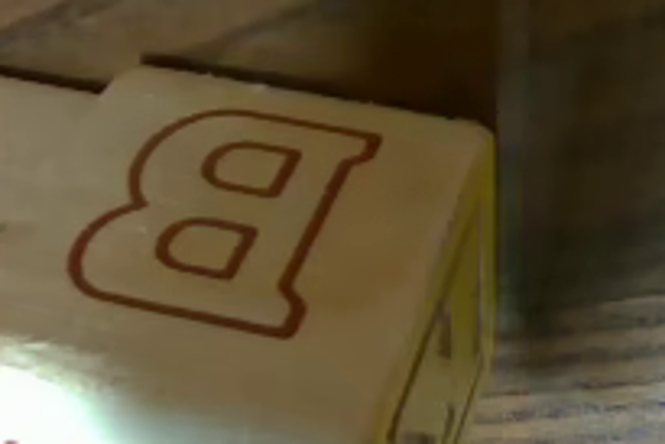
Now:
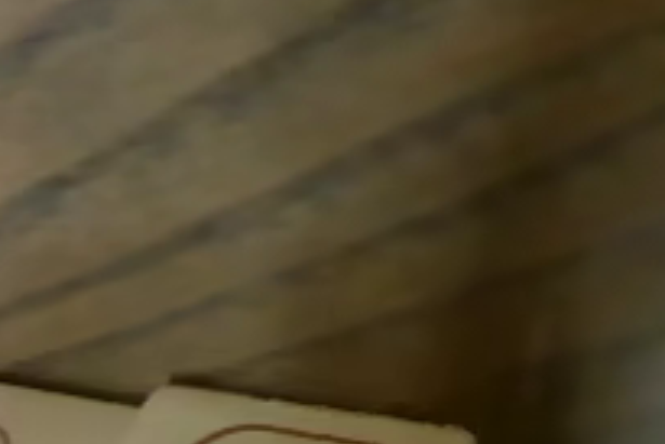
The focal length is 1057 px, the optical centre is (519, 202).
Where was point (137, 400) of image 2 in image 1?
[101, 85]
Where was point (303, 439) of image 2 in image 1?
[290, 126]
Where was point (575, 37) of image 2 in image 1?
out of view
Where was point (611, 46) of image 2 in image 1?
out of view
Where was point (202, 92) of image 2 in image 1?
out of view
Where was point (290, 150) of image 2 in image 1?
out of view
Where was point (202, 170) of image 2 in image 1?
out of view
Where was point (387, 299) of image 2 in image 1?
out of view
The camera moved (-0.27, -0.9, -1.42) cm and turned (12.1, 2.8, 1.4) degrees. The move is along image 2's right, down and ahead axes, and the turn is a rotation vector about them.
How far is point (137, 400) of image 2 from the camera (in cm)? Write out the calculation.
Same point in image 1: (101, 85)
Lens distortion: small
Corrected for the turn = (101, 85) rotated by (-12.1, -2.8, -1.4) degrees = (40, 320)
Shift in x = 40 - 137 = -97 px
Pixels from centre = 40 - 519 = -479 px
Depth = (focal length * move right - pixels from centre * move ahead) / shift = (1057 * (-0.27) - (-479) * (-1.42)) / (-97) = (-285.39 - 680.18) / (-97) = -965.57 / (-97) = 10.0 cm
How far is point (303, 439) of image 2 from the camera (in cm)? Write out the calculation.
Same point in image 1: (290, 126)
Lens distortion: small
Corrected for the turn = (290, 126) rotated by (-12.1, -2.8, -1.4) degrees = (234, 357)
Shift in y = 357 - 439 = -82 px
Pixels from centre = 357 - 202 = 155 px
Depth = (focal length * move down - pixels from centre * move ahead) / shift = (1057 * (-0.9) - 155 * (-1.42)) / (-82) = (-951.3 - (-220.1)) / (-82) = -731.2 / (-82) = 8.9 cm
